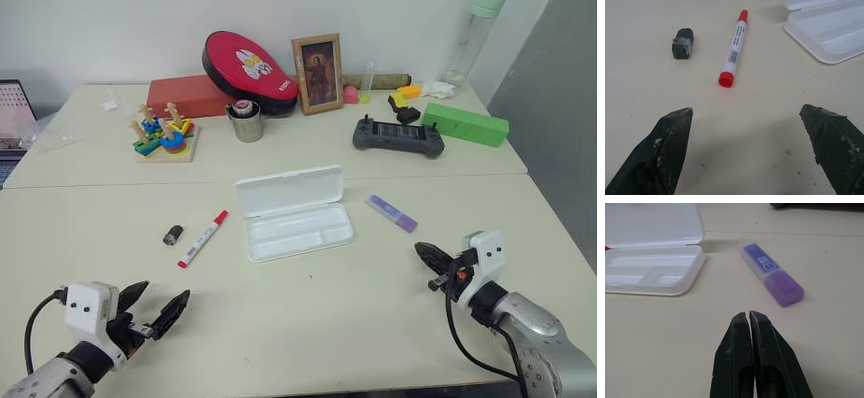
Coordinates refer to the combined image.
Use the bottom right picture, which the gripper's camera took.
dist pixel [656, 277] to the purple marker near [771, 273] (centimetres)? roughly 15.9 cm
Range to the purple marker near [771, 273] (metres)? It's about 0.173 m away.
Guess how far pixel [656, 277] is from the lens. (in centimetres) I'd estimate 22.5 cm.
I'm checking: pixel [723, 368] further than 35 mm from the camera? Yes
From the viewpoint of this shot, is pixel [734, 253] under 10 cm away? No
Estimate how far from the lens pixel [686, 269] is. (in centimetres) 22.7 cm from the camera.
